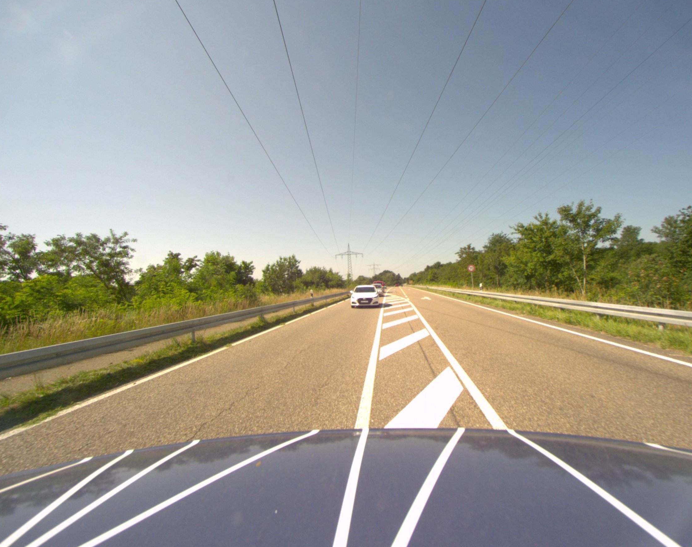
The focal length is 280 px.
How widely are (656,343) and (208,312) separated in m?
17.6

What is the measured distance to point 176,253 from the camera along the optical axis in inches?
951

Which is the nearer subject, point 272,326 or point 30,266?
point 272,326

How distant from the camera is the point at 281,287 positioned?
49423 millimetres

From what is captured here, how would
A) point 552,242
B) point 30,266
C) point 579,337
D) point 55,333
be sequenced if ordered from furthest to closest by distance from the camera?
point 552,242 → point 30,266 → point 55,333 → point 579,337

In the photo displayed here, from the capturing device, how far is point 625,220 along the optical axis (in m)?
15.4

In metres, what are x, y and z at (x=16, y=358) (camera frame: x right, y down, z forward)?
(-7.32, 1.92, 6.81)

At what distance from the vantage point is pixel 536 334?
7799 mm

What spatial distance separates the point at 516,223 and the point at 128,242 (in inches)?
1101

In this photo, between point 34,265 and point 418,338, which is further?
point 34,265

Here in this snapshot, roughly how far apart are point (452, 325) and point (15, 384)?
1040 cm

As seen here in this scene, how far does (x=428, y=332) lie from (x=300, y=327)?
16.2 ft

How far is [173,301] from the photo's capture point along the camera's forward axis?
1443 cm

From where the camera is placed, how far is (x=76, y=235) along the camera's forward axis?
19.4 metres

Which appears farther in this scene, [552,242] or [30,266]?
[552,242]

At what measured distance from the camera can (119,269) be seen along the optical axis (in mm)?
18894

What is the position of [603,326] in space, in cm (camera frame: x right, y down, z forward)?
(725, 148, 735)

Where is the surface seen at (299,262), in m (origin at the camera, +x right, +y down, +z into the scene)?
(-8.08, -1.86, 51.27)

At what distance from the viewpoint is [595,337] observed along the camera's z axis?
7.04 meters

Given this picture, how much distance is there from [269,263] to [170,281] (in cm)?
3209

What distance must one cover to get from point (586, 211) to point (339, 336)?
57.9ft

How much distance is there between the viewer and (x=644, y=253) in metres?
60.0

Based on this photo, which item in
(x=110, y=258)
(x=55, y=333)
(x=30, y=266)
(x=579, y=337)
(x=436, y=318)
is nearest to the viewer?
(x=579, y=337)
